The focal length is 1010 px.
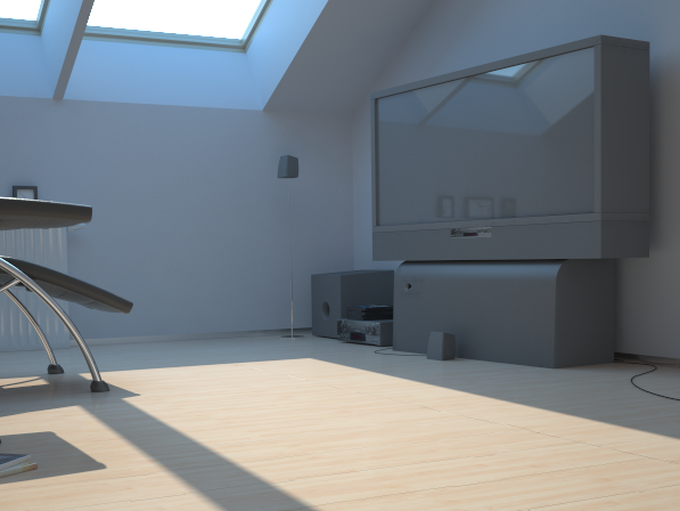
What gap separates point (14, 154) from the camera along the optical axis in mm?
5995

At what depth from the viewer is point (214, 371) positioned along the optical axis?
466 centimetres

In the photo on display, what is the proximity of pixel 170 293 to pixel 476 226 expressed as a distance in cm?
228

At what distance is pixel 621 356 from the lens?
4.86 m

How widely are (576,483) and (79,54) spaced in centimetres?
497

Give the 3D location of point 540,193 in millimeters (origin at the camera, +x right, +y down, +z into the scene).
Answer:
(924, -284, 4714)

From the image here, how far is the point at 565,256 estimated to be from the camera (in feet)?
15.0

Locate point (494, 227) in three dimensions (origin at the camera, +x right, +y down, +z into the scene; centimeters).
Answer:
(75, -13, 495)

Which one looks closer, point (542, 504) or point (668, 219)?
point (542, 504)

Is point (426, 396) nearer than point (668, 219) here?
Yes

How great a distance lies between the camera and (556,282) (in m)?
4.58

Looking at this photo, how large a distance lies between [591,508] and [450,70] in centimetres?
434

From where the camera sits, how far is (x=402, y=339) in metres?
5.50

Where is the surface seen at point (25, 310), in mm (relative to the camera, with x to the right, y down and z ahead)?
(-1442, 253, 4588)

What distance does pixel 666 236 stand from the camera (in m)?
4.61

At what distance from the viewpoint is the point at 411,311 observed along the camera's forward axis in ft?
17.8

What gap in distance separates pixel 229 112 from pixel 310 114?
0.60m

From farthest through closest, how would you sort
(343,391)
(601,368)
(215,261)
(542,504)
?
1. (215,261)
2. (601,368)
3. (343,391)
4. (542,504)

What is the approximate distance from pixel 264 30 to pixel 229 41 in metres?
0.35

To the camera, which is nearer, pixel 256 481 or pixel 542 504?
pixel 542 504

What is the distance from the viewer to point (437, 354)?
5.01m

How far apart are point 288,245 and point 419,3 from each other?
1791 mm

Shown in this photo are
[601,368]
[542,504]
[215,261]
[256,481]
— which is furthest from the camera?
[215,261]
